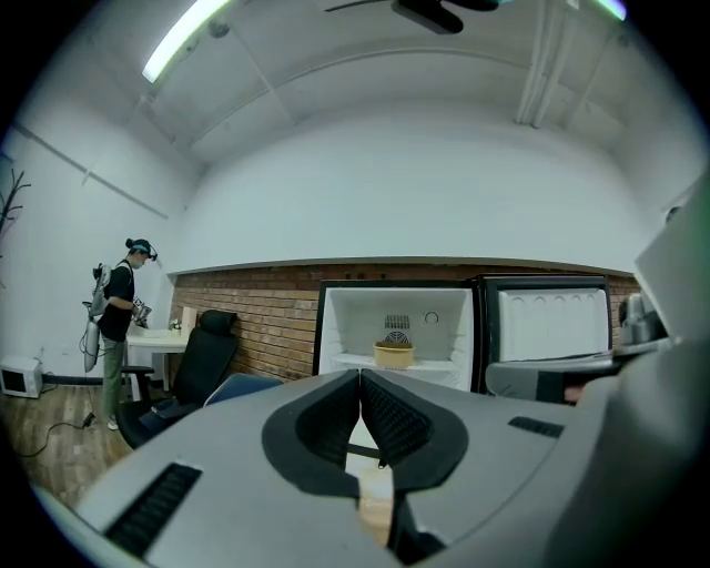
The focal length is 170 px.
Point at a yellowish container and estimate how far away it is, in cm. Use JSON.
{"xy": [397, 355], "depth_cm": 40.8}
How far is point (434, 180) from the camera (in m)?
0.782
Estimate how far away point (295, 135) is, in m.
1.251
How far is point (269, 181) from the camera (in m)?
1.147
